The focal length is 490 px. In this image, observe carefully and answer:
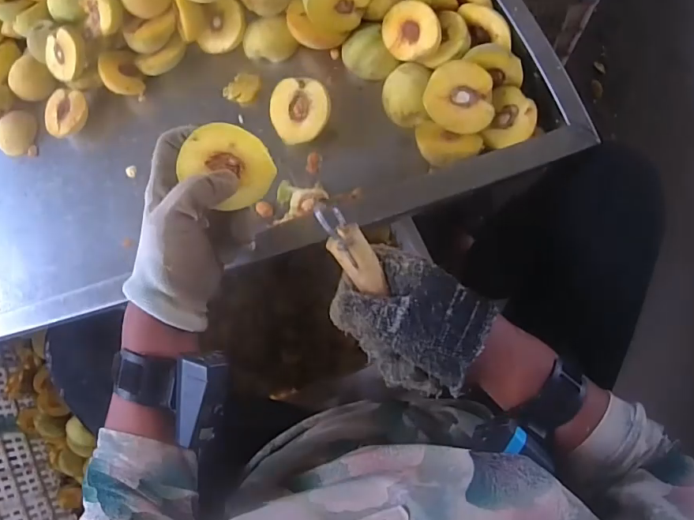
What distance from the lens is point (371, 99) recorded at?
1.614ft

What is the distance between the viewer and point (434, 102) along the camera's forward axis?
41.2 cm

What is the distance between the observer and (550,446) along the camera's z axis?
31.2 cm

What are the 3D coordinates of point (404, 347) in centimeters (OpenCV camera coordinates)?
(3.8, 5.5, 30.6)

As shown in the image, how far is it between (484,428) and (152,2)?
0.496 metres

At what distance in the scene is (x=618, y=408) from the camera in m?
0.309

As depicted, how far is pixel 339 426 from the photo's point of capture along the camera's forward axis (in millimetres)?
410

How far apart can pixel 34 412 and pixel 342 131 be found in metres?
0.725

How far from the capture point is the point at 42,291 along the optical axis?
46.7 centimetres

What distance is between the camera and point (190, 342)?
13.45 inches

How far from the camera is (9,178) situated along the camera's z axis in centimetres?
49.7

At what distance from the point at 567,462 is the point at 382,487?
13.9 cm

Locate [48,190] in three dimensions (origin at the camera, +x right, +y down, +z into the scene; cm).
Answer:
(-34.8, -8.2, 48.9)

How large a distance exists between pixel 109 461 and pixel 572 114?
0.480 metres

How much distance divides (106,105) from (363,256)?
0.400 m

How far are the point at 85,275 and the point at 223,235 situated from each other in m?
0.226

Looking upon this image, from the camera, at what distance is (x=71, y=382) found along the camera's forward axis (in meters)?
0.440

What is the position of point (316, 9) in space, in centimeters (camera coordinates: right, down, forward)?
(-1.6, -23.3, 41.3)
